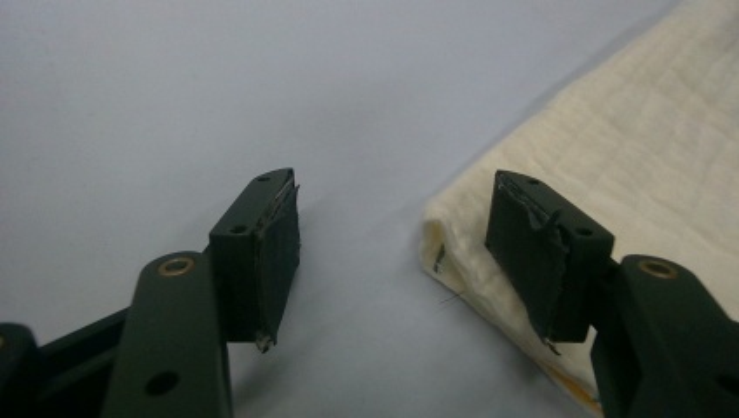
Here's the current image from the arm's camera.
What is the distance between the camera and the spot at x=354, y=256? Around 10.7 cm.
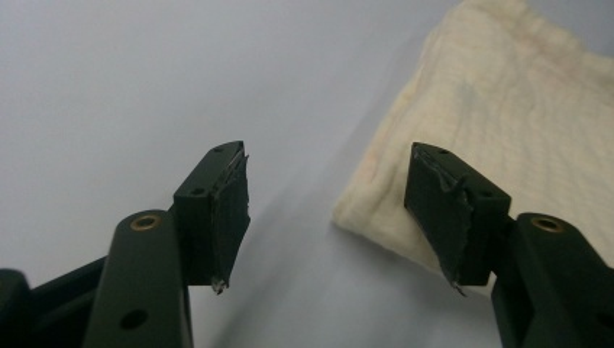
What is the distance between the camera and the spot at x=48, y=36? Around 17.6 cm.
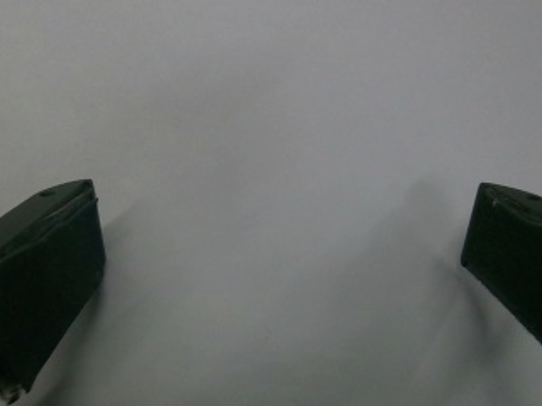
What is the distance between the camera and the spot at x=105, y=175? Around 12.2 cm.
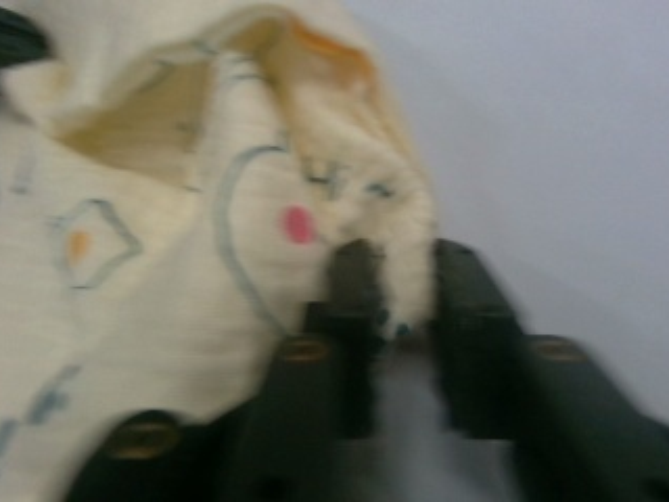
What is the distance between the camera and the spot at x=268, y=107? Around 15.7 cm.
